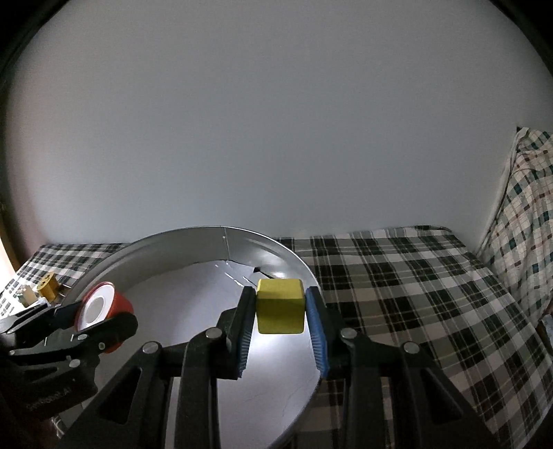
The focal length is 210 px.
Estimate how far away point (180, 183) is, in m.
0.309
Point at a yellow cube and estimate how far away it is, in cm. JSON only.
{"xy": [281, 299], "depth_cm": 11.7}
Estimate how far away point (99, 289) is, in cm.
12.3
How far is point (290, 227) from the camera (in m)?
0.349
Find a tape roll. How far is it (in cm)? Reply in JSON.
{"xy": [102, 303], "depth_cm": 11.2}
